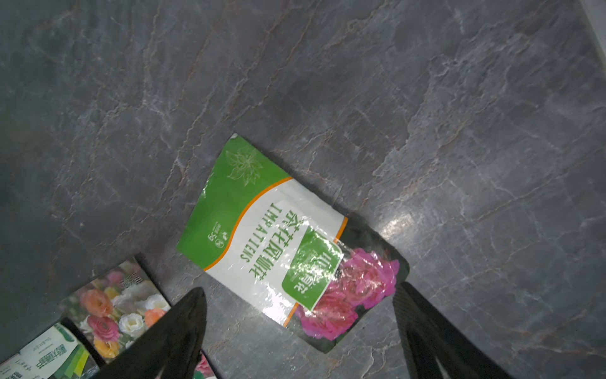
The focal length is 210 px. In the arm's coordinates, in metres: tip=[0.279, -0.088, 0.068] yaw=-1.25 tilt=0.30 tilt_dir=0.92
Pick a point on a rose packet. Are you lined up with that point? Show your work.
Rose packet: pixel (304, 262)
Spot straight below the gripper: (313, 244)
Error right in the picture ≈ -0.006 m
Error up in the picture ≈ -0.015 m
Picture right, in the arm's axes = (cos(yaw), sin(yaw)) = (cos(-1.25), sin(-1.25)) = (0.315, -0.949)
Picture up, in the arm's axes = (-sin(yaw), cos(yaw)) = (0.949, 0.315)
Move = error right × picture right + error up × picture up = -0.006 × (0.315, -0.949) + (-0.015) × (0.949, 0.315) = (-0.016, 0.001) m
Goal = tip + move = (0.279, -0.088) + (-0.016, 0.001) = (0.263, -0.087) m
Distance to move = √((-0.016)² + 0.001²) = 0.016 m
Lined up (within 0.02 m)? 0.016 < 0.02, so yes
